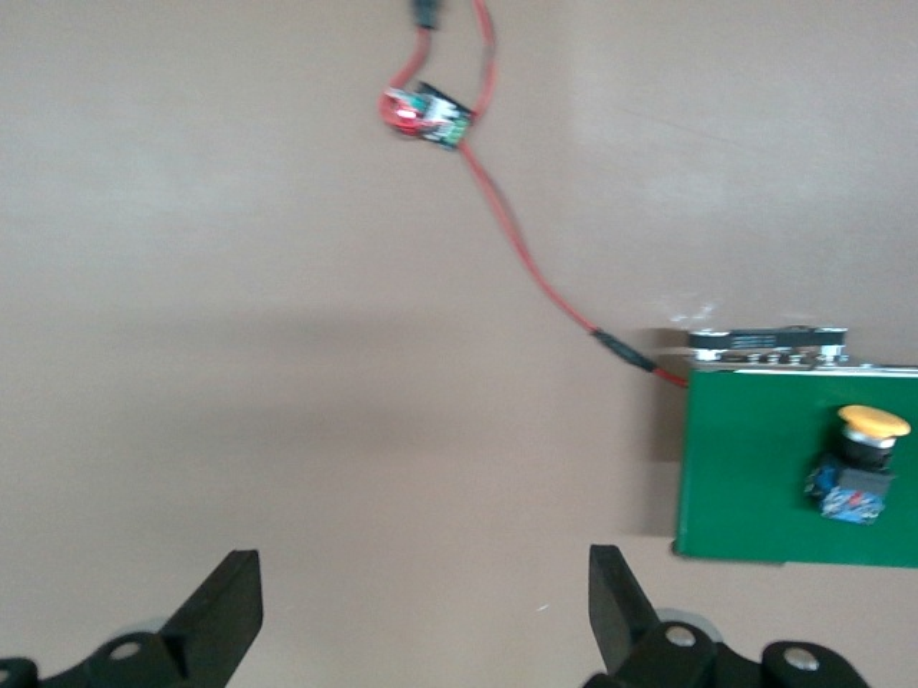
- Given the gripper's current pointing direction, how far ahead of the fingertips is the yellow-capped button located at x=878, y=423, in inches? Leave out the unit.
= 8.4
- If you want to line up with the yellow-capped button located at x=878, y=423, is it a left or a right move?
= right
